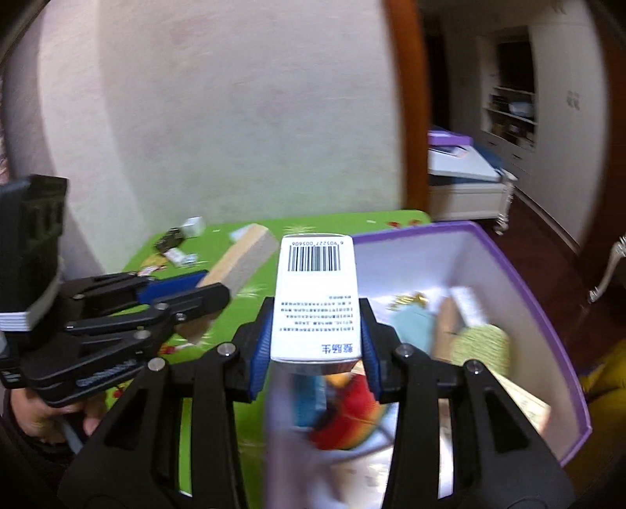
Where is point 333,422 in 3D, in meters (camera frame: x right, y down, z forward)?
(0.013, 0.148, 0.160)

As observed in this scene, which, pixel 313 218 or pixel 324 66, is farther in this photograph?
pixel 313 218

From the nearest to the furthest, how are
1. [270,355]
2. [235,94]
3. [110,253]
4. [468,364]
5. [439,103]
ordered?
[468,364]
[270,355]
[235,94]
[110,253]
[439,103]

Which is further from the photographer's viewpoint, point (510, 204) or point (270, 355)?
point (510, 204)

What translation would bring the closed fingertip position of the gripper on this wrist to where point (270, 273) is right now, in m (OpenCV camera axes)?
(-0.085, 0.015, 0.296)

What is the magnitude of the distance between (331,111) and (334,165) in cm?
12.0

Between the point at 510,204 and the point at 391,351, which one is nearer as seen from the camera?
the point at 391,351

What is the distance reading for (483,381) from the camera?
0.179 ft

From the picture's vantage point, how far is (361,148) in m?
0.483

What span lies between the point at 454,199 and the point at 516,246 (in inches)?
24.17

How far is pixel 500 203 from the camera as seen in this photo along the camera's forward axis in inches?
48.79

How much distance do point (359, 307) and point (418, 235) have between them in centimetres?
20.6

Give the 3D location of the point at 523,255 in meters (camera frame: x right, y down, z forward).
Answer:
(1.372, 0.075, 1.162)

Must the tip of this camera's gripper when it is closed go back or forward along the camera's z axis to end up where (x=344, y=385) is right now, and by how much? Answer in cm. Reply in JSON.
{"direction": "forward", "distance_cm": 5.3}

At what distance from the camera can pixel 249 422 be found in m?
0.215

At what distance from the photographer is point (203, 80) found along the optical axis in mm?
396

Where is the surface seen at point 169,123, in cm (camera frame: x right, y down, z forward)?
(-36.2, -29.5, 45.6)

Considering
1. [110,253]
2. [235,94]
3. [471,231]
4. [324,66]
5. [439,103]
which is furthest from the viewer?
[439,103]

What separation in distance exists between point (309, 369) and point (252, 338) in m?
0.028

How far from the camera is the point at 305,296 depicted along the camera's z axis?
103mm

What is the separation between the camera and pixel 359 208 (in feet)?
1.862

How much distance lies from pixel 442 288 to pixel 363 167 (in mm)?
311

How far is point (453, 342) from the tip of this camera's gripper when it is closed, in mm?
181

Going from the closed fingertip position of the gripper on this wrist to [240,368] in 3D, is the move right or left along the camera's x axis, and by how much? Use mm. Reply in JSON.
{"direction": "left", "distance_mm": 26}

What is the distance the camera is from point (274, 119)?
45.5 centimetres

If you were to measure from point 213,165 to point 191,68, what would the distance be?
0.252 meters

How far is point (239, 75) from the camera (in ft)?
1.294
